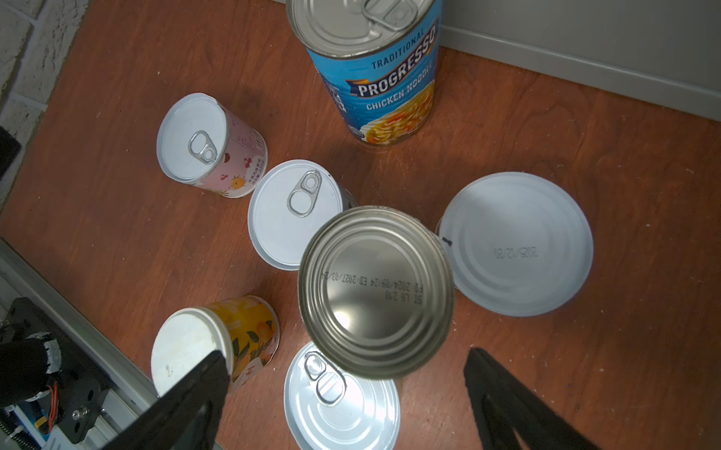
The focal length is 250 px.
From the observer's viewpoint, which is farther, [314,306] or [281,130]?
[281,130]

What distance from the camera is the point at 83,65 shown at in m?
0.382

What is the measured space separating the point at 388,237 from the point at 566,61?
0.197 meters

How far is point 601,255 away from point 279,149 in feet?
0.918

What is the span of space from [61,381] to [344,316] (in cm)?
39.9

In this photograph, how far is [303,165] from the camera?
186 mm

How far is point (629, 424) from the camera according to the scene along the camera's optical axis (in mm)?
164

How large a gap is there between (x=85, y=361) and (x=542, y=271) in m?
0.454

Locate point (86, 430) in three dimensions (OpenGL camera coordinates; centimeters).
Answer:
(-28.5, -21.9, -27.9)

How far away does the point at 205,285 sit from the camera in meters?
0.270

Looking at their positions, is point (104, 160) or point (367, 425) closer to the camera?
point (367, 425)

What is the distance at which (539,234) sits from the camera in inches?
5.48

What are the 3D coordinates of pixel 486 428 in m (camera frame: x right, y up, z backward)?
(0.046, -0.064, -0.082)

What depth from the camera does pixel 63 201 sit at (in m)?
0.354

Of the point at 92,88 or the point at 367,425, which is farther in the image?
the point at 92,88

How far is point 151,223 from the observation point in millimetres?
302

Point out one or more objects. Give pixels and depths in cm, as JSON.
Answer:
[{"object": "pale can", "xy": [519, 242], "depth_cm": 14.2}, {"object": "tall silver-topped can", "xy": [376, 291], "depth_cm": 11.4}]

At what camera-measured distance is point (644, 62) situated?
0.162 metres
